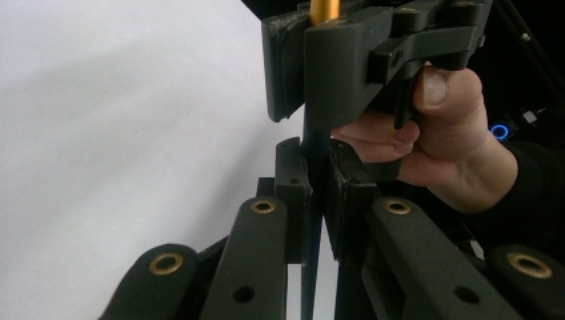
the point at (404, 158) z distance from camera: 20.5 centimeters.
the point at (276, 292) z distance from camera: 4.8 centimeters.
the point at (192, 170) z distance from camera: 21.3 centimeters.
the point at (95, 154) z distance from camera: 16.9 centimeters.
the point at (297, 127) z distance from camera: 34.7 centimeters.
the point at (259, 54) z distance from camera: 37.2 centimeters.
